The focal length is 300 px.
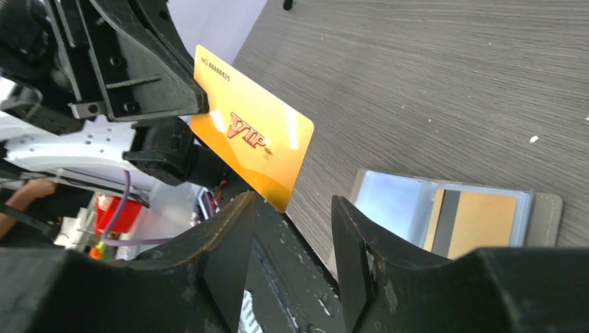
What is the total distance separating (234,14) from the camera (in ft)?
2.174

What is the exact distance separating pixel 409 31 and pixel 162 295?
35.0 centimetres

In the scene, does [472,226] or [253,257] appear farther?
[253,257]

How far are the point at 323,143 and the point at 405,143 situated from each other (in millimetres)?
109

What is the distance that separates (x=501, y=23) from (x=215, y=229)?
0.949 feet

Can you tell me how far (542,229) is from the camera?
181 millimetres

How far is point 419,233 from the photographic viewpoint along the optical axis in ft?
0.769

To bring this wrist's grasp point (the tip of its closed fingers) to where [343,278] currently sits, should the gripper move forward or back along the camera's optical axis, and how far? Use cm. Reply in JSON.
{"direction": "back", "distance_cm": 4.2}

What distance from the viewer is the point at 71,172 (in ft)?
2.198

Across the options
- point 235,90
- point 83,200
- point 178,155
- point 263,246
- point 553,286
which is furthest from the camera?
point 83,200

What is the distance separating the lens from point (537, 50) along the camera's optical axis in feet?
0.734

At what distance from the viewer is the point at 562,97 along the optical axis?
20.3 cm

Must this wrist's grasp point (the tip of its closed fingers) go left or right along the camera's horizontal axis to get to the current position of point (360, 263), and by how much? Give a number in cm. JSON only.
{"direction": "right", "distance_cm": 2.0}

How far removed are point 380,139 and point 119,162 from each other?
34.3 cm

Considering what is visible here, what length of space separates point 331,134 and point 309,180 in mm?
61

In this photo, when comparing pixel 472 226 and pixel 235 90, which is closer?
pixel 235 90

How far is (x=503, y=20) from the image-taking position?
0.820 ft

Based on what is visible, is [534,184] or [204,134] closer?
[204,134]

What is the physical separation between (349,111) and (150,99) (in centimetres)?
22.3

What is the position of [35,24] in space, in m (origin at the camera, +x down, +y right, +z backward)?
(-0.109, -0.199, -0.227)

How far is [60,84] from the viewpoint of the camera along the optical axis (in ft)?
0.865

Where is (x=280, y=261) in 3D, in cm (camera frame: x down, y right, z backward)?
(11.0, -1.8, -35.1)

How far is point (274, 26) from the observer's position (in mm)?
569

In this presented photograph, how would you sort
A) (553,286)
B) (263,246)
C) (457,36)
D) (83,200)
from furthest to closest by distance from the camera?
(83,200), (263,246), (457,36), (553,286)

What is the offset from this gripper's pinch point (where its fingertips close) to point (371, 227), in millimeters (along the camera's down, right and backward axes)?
(3, 28, 51)

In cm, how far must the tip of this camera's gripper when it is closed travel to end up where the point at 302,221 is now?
20.3

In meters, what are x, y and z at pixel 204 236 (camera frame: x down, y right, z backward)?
(0.021, -0.027, -0.090)
